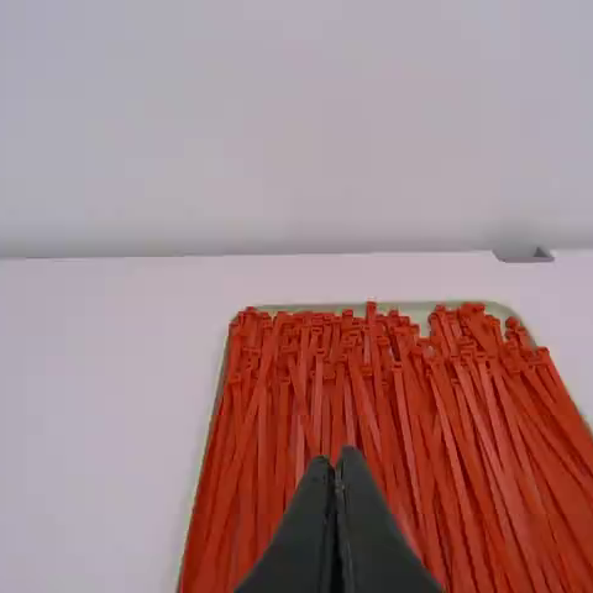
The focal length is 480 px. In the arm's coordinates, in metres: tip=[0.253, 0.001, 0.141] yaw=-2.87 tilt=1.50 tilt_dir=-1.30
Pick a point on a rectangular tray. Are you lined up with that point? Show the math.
Rectangular tray: at (489, 305)
Spot straight below the gripper: below the picture
Offset right in the picture ≈ 0.150 m
Offset up in the picture ≈ 0.329 m
Picture right, in the arm's axes = (cos(yaw), sin(yaw)) = (cos(-2.87), sin(-2.87)) = (-0.963, -0.268)
Picture up, in the arm's axes = (-sin(yaw), cos(yaw)) = (0.268, -0.963)
Move = offset right × picture right + offset up × picture up = 0.150 × (-0.963, -0.268) + 0.329 × (0.268, -0.963) = (-0.056, -0.357) m
Target = tip + move = (0.253, 0.001) + (-0.056, -0.357) = (0.197, -0.356) m
Distance to move = √((-0.056)² + (-0.357)²) = 0.361 m
Lined up (within 0.02 m)? 0.361 ≥ 0.02, so no
